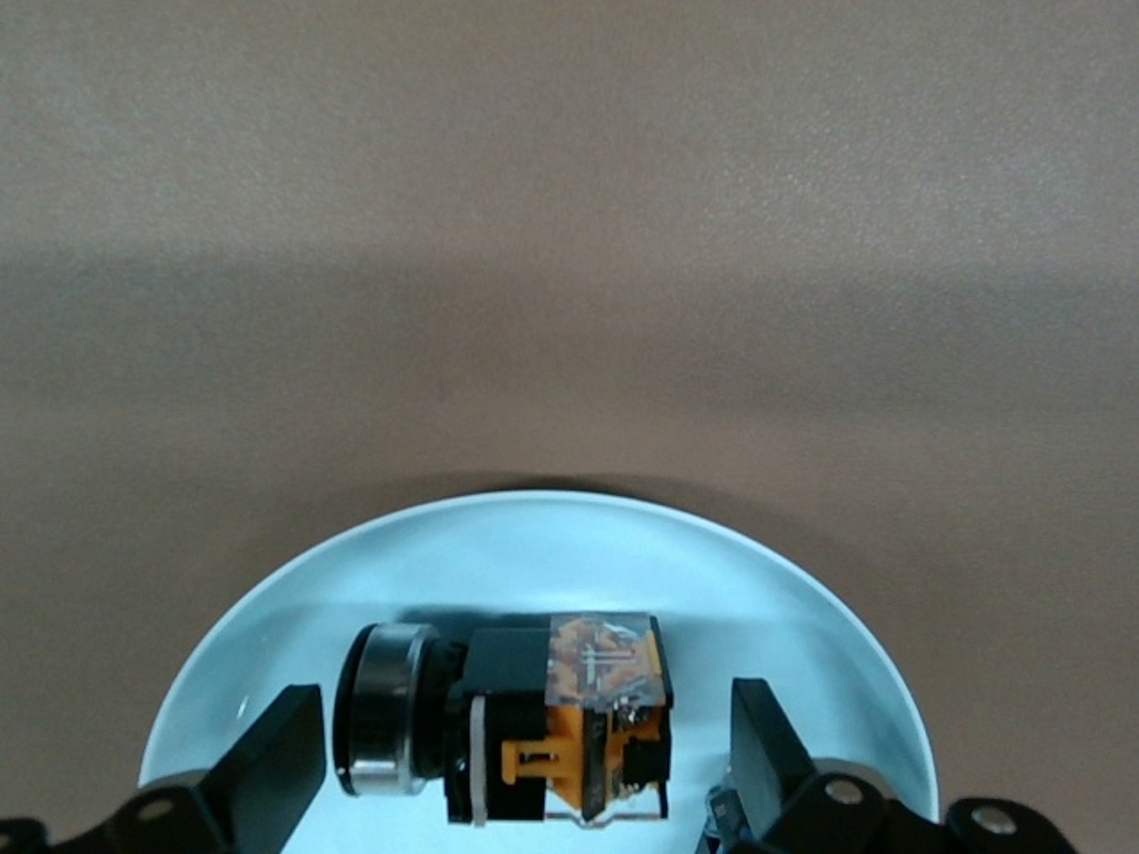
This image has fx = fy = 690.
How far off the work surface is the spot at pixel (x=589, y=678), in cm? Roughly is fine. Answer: 3 centimetres
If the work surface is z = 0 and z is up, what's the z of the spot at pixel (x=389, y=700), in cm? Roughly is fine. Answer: 3 centimetres
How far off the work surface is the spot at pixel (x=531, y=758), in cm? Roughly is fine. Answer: 4 centimetres
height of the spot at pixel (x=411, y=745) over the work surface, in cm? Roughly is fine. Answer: 3 centimetres
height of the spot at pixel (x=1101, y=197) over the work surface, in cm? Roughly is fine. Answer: 0 centimetres
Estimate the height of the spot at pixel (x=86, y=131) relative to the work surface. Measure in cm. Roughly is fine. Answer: 0 centimetres
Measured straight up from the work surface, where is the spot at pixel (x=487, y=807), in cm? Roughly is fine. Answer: 4 centimetres
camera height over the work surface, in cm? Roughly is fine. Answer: 15 centimetres
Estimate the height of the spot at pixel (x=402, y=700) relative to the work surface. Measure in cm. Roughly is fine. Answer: 3 centimetres
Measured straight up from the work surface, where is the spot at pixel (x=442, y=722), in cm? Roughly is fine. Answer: 3 centimetres
